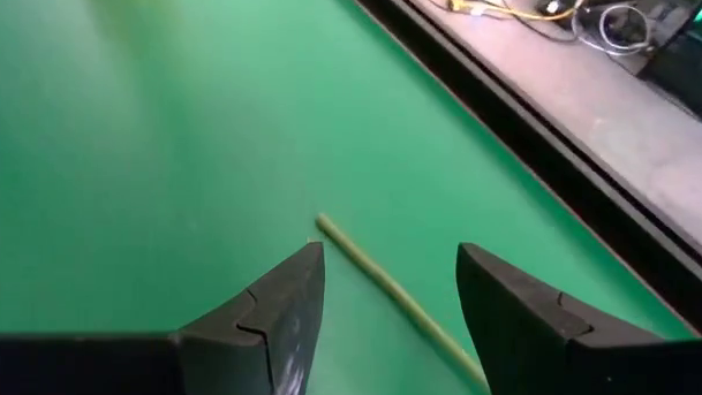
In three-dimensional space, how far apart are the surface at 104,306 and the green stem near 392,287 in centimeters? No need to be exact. 10 centimetres.
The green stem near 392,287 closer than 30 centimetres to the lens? Yes.
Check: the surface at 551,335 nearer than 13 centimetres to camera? Yes.
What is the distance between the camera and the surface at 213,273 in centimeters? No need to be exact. 14 centimetres.
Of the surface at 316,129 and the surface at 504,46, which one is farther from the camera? The surface at 504,46.
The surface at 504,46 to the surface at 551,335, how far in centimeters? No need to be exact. 215 centimetres.
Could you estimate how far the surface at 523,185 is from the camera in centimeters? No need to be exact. 19 centimetres.
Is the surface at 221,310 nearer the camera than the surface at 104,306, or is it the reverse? The surface at 221,310.
